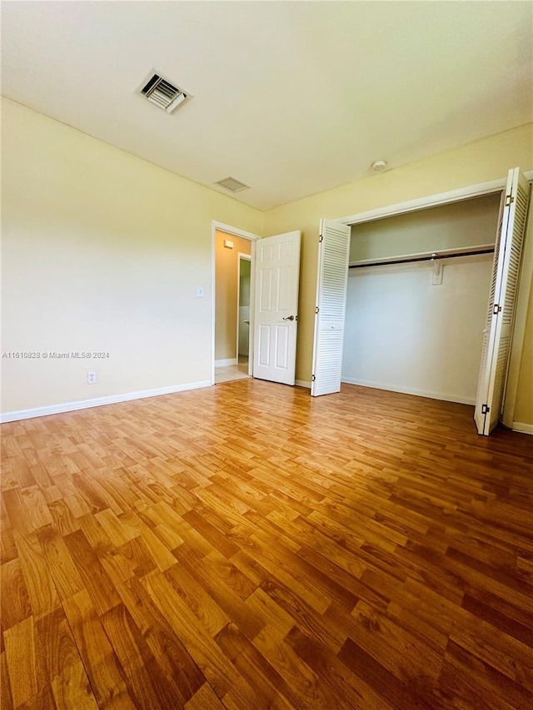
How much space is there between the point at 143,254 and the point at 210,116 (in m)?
1.44

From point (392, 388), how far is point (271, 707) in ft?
11.9

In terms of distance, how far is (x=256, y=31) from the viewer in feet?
5.22

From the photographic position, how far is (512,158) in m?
2.31

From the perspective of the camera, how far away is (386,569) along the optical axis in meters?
1.02

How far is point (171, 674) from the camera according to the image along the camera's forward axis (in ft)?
2.30

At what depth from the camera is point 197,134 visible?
2484 mm

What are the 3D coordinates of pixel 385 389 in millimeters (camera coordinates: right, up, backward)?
(1694, -499, -3852)

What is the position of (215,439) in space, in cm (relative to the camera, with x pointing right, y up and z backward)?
(-40, -65, -208)

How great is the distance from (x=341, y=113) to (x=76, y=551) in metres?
3.26

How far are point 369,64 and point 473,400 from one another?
330cm

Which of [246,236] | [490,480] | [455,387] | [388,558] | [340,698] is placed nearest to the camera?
[340,698]

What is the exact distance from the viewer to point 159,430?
2213 millimetres

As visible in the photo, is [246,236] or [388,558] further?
[246,236]

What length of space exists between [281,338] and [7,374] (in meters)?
2.94

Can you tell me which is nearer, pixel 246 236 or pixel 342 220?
pixel 342 220

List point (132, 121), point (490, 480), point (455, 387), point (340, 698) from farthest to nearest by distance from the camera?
point (455, 387) → point (132, 121) → point (490, 480) → point (340, 698)

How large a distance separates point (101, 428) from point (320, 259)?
9.40ft

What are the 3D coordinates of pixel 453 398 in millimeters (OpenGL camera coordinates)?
(2279, -528, -3289)

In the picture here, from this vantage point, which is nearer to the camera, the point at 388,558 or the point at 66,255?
the point at 388,558

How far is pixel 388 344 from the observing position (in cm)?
382

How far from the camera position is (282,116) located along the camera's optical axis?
2.25 m

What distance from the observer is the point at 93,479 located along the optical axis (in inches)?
60.4
